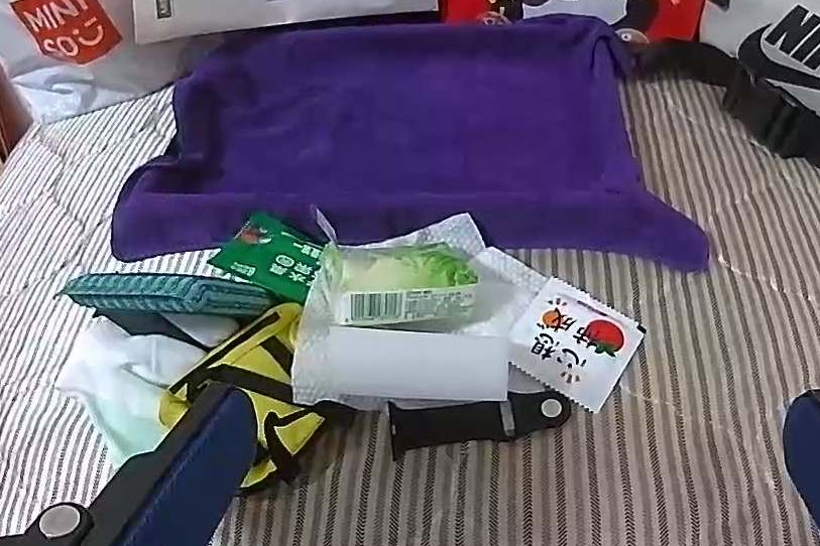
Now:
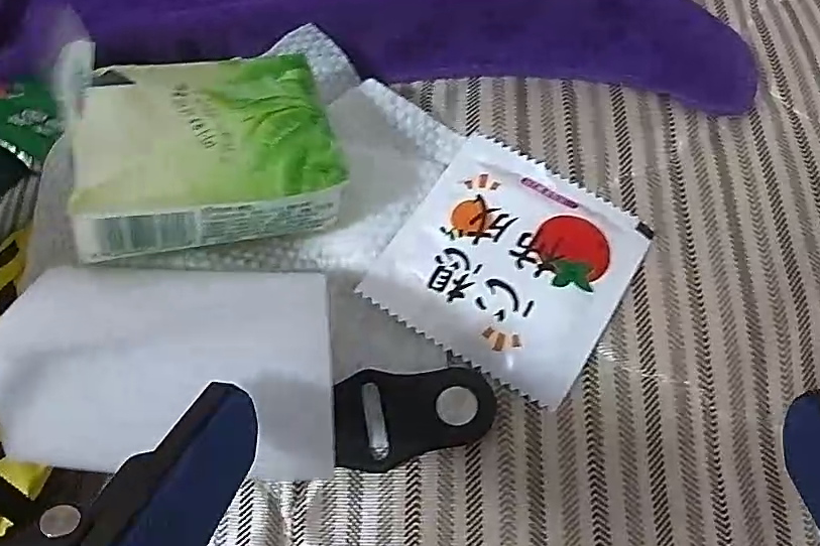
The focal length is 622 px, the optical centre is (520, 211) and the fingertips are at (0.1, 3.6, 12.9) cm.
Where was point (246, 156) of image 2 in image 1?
[424, 270]
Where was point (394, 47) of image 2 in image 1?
[509, 232]
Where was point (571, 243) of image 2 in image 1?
[604, 333]
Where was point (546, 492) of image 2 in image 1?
[596, 455]
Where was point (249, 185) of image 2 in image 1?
[428, 282]
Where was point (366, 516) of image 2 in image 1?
[502, 464]
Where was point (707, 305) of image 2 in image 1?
[677, 366]
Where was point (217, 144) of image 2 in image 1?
[410, 265]
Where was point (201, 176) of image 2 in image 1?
[403, 277]
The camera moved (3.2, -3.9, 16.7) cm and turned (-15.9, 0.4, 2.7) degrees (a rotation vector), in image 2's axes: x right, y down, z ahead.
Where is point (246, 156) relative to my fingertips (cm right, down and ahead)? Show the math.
In image 1: (424, 270)
Lens distortion: too large to triangulate
Estimated depth: about 14.9 cm
Right of the camera: about -7.1 cm
Down from the camera: about -1.4 cm
From the fingertips = (right, down, depth) - fingertips = (-7.1, -1.4, 14.9) - (0.1, 3.6, 12.9) = (-7.2, -5.0, 2.0) cm
Between the fingers? no
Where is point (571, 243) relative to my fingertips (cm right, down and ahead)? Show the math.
In image 1: (604, 333)
Lens distortion: small
With the camera's turn undone = (604, 333) rotated by (15.9, -0.4, -2.7) degrees = (600, 155)
Shift in y = 155 - 243 = -88 px
Pixels from centre = 155 - 211 = -56 px
Depth = (focal length * move down - pixels from centre * move ahead) / shift = (622 * (-3.9) - (-56) * 16.7) / (-88) = (-2425.8 - (-935.2)) / (-88) = -1490.6 / (-88) = 16.9 cm
Right of the camera = (x - centre x) * depth / focal length = (571 - 520) * 16.9 / 622 = 1.4 cm
Down from the camera = (y - centre y) * depth / focal length = (243 - 211) * 16.9 / 622 = 0.9 cm
From the fingertips = (right, down, depth) - fingertips = (1.4, 0.9, 16.9) - (0.1, 3.6, 12.9) = (1.3, -2.7, 4.0) cm
Between the fingers? no
